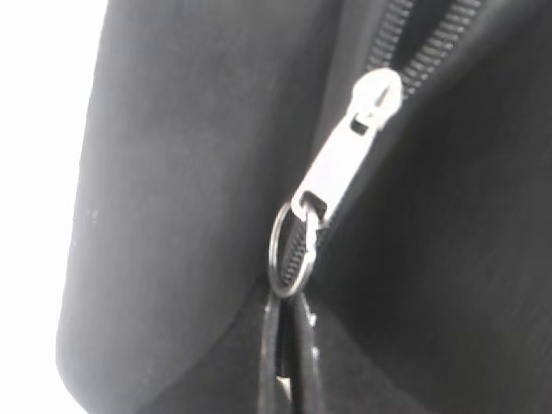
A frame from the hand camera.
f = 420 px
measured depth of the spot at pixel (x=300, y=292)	10.2 cm
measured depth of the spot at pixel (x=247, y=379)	7.0 cm
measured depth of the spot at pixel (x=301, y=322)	9.0 cm
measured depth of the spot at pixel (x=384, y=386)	6.8 cm
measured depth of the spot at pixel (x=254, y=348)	8.0 cm
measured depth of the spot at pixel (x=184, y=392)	6.6 cm
